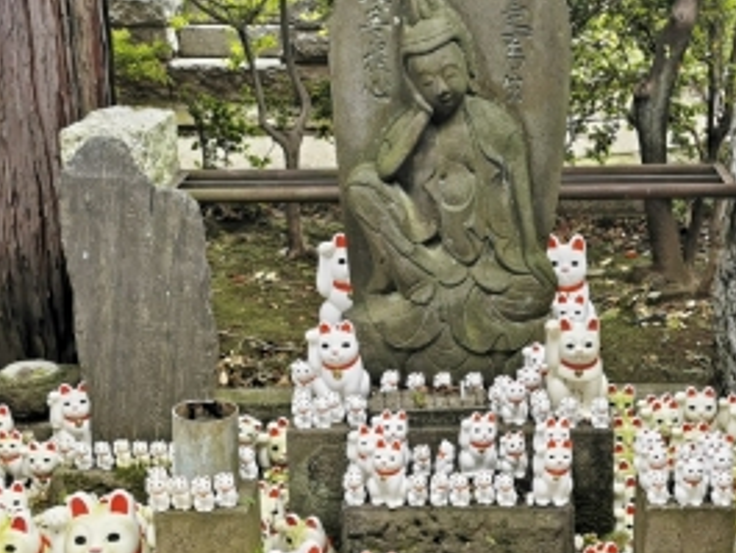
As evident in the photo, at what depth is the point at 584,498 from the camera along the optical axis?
521 cm

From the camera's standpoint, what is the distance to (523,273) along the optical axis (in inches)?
209

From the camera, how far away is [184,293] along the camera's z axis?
568 cm

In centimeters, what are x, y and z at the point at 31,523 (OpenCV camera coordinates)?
(-118, 88, 477)

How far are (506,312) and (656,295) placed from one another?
10.3 feet

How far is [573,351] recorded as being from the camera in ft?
17.1

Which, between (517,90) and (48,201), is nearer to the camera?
(517,90)

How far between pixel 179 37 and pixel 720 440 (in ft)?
25.8

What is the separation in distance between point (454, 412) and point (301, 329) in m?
2.86

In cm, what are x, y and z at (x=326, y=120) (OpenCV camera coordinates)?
(-29, -114, 973)

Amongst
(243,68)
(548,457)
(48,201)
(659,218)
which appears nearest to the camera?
(548,457)

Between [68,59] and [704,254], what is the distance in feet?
14.0

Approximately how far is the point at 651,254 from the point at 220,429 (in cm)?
444

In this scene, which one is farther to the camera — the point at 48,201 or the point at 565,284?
the point at 48,201

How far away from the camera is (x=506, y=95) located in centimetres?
523

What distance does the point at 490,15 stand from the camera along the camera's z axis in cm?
514

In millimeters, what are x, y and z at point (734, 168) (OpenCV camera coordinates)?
(1824, -542, 6353)

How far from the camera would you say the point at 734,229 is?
635 cm

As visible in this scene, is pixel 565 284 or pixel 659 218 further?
pixel 659 218

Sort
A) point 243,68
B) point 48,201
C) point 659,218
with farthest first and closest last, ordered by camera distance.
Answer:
point 243,68 > point 659,218 > point 48,201

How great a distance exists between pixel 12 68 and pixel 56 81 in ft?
0.71

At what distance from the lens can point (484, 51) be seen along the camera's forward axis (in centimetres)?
517

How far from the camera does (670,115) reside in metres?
8.87
